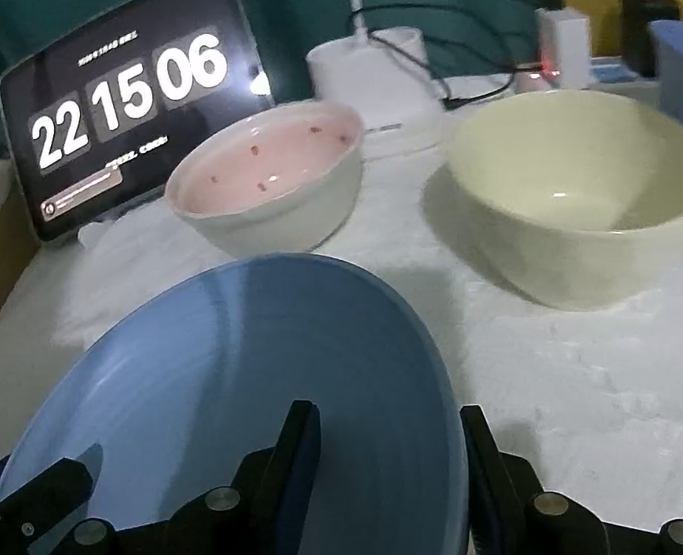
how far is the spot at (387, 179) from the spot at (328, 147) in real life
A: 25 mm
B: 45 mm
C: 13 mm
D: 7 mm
B

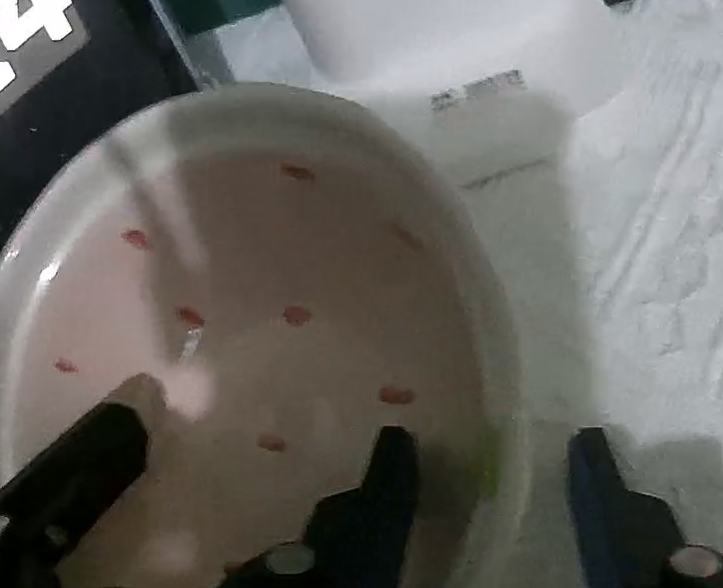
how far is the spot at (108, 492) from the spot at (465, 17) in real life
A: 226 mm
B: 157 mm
B

